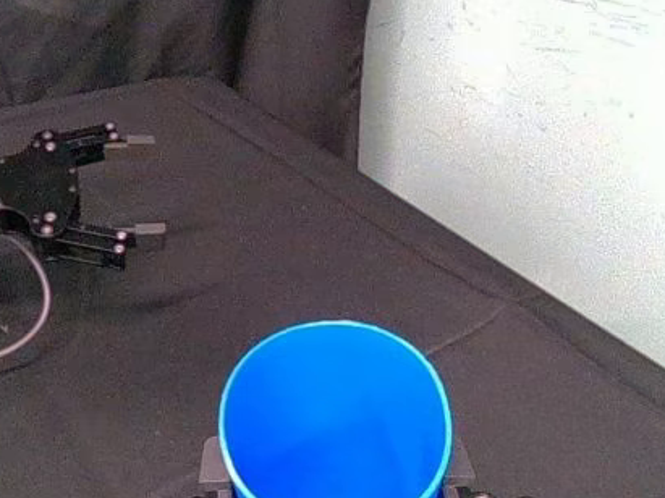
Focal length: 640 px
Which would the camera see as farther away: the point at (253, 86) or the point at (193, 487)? the point at (253, 86)
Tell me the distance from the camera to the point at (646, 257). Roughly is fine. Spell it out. seventy-two centimetres
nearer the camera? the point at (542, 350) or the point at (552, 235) the point at (542, 350)
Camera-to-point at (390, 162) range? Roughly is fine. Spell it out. one hundred five centimetres
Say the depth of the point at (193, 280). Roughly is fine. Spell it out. forty-nine centimetres
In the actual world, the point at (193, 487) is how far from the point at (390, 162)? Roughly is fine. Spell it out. seventy-eight centimetres
